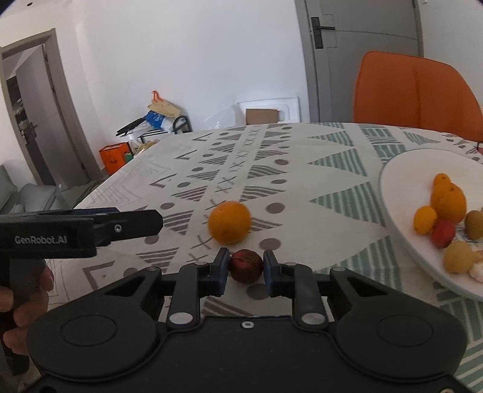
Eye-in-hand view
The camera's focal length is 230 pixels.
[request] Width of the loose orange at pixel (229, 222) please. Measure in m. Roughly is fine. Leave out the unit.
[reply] 0.04
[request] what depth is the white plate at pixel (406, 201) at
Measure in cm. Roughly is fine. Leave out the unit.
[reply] 17
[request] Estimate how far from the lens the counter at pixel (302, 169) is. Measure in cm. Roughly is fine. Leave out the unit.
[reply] 27
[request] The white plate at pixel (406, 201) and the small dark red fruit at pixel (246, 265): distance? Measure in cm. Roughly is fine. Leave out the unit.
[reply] 16
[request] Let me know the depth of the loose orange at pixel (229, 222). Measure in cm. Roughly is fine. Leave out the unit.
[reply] 19
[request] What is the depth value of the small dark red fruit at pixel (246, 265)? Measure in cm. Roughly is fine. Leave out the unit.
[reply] 12
